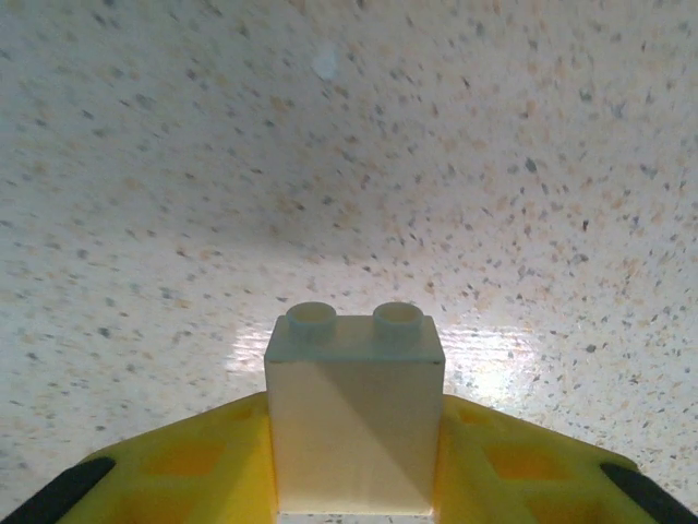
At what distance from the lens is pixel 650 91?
0.437 ft

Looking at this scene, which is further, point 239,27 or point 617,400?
point 617,400

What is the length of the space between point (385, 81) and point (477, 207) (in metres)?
0.050

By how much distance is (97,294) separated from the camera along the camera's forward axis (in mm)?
144

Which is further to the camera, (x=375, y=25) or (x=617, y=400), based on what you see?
(x=617, y=400)

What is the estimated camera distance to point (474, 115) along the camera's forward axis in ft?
0.436

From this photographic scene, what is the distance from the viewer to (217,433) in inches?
2.80

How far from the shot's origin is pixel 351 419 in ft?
0.258

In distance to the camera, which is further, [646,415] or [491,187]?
[646,415]

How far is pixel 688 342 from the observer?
160 millimetres

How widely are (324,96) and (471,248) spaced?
69 mm

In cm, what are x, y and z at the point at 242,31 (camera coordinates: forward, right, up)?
(12.3, -3.1, 6.7)

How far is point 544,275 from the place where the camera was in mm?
149

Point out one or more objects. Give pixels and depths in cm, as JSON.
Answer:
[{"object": "cream lego", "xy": [354, 419], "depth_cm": 7.9}]

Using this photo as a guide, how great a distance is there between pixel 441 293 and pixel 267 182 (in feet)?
0.230

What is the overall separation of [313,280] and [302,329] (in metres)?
0.066

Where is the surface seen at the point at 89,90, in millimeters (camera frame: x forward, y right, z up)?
(126, -77, 51)

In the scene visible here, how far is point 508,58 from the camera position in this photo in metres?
0.129
